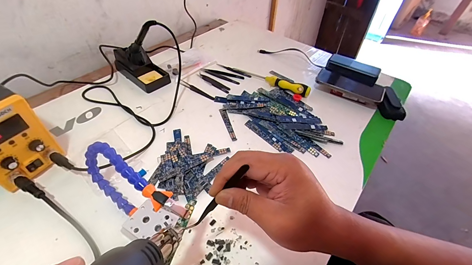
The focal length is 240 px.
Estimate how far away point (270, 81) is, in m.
0.604
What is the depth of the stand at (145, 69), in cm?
60.0
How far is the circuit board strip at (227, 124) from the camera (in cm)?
51.4
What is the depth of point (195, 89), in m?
0.583
